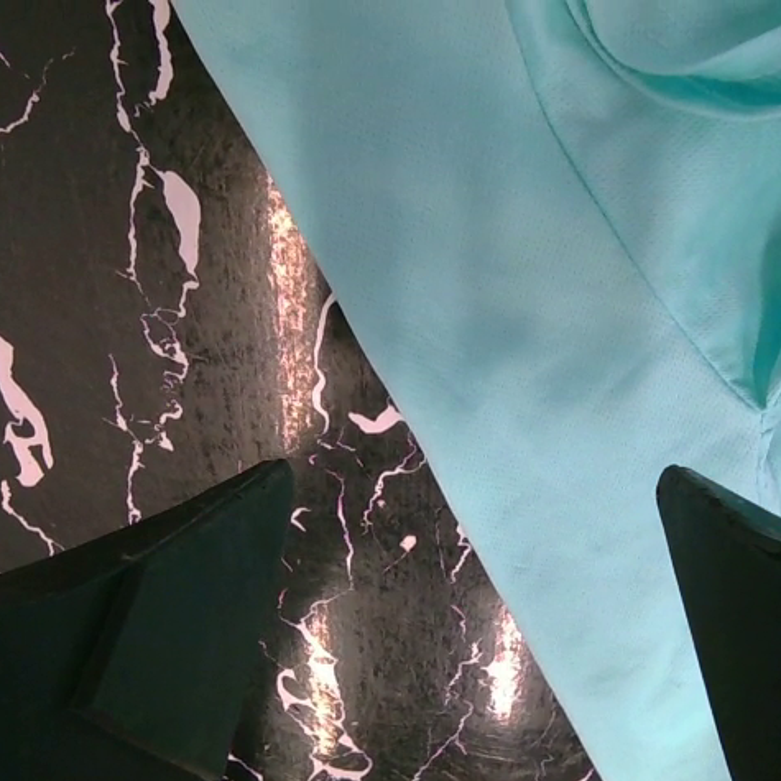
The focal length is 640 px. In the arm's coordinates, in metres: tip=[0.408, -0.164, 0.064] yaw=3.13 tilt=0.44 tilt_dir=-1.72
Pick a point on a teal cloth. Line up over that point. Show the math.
Teal cloth: at (625, 239)
Where the gripper would land: (467, 396)
Gap right in the image ≈ 0.041 m
Gap up in the image ≈ 0.048 m
Image right, in the arm's axes = (cos(yaw), sin(yaw)) = (cos(3.13), sin(3.13)) = (-1.000, 0.012)
Image up, in the arm's axes = (-sin(yaw), cos(yaw)) = (-0.012, -1.000)
Move = gap right × image right + gap up × image up = 0.041 × (-1.000, 0.012) + 0.048 × (-0.012, -1.000) = (-0.042, -0.048) m
Goal = tip + move = (0.408, -0.164) + (-0.042, -0.048) = (0.366, -0.212) m
Distance to move = √((-0.042)² + (-0.048)²) = 0.064 m
Lined up before the move (within 0.02 m)? 0.064 ≥ 0.02, so no
